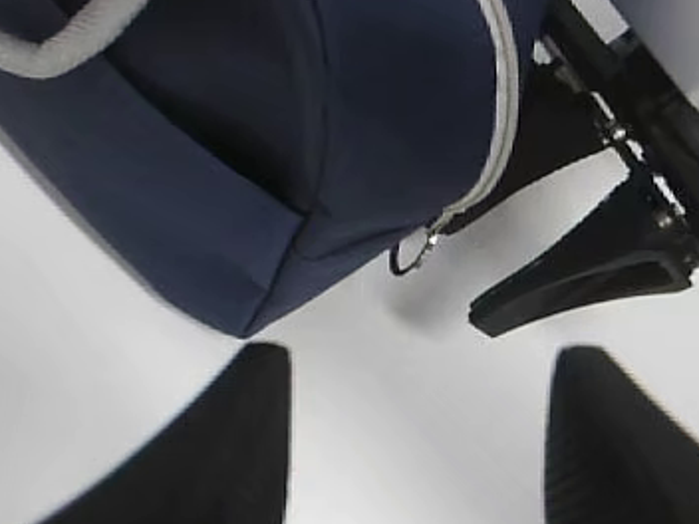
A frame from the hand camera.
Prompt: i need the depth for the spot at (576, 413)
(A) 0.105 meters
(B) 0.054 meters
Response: (A)

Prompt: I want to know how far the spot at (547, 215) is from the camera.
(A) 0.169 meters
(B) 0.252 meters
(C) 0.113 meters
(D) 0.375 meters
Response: (D)

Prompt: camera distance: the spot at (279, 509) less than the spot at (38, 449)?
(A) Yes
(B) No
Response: (A)

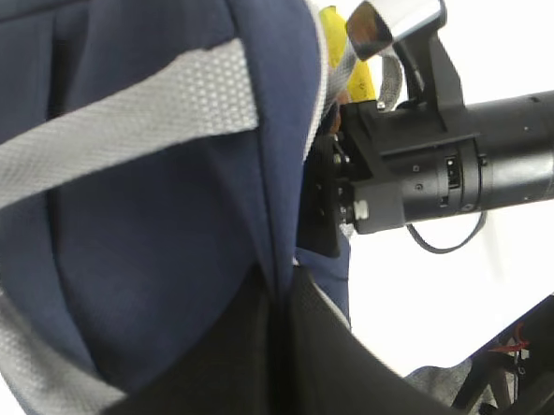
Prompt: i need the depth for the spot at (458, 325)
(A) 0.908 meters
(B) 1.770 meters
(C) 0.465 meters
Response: (C)

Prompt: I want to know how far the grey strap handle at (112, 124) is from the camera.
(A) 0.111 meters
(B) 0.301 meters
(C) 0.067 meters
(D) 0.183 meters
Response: (A)

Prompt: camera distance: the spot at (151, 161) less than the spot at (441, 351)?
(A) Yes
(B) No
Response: (A)

